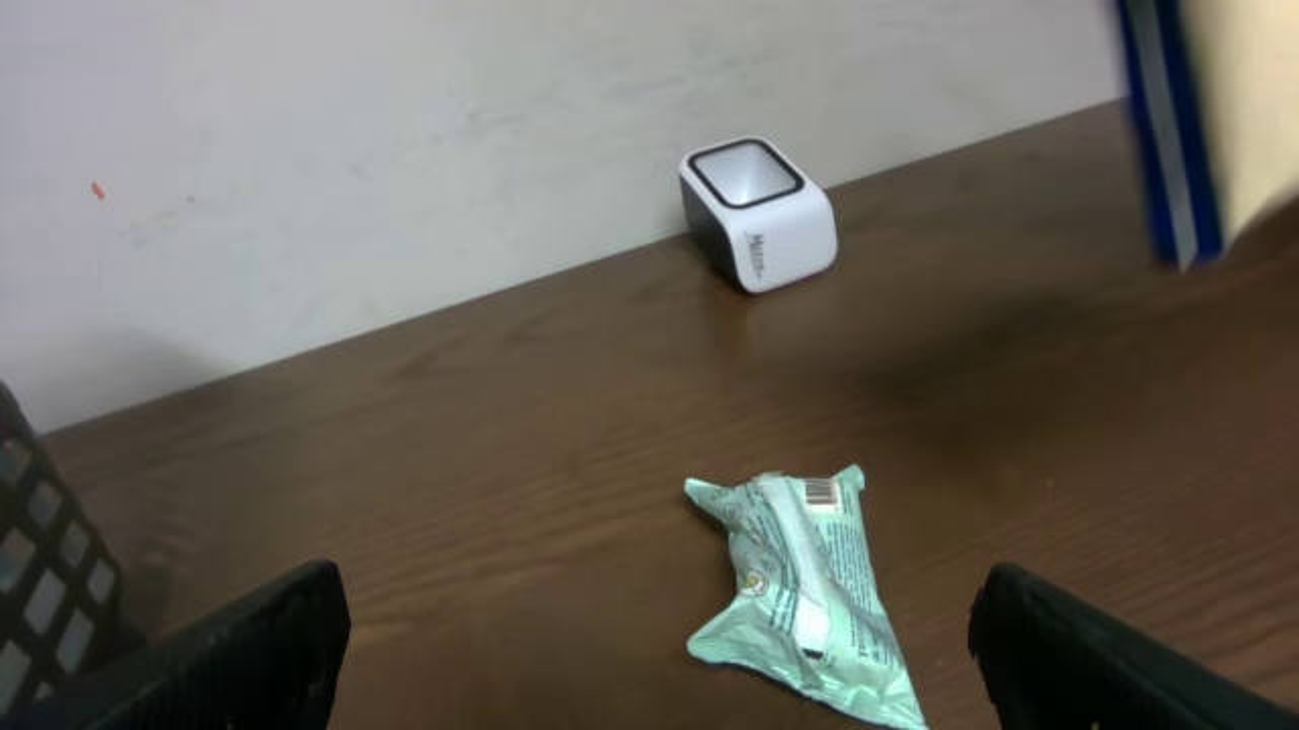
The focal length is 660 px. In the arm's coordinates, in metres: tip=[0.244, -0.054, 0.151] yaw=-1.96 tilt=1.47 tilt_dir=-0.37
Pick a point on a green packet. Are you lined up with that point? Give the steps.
Green packet: pixel (800, 629)
Spot straight below the gripper: below the picture
Gap right in the picture ≈ 0.031 m
Gap up in the picture ≈ 0.083 m
Picture right, in the arm's axes = (cos(yaw), sin(yaw)) = (cos(-1.96), sin(-1.96)) = (-0.379, -0.925)
Picture up, in the arm's axes = (-sin(yaw), cos(yaw)) = (0.925, -0.379)
Move = gap right · picture right + gap up · picture up = 0.031 · (-0.379, -0.925) + 0.083 · (0.925, -0.379) = (0.065, -0.060) m
Target = tip + move = (0.244, -0.054) + (0.065, -0.060) = (0.309, -0.114) m
Length of the move = √(0.065² + (-0.060)²) = 0.088 m
Lined up (within 0.02 m)? 0.088 ≥ 0.02, so no
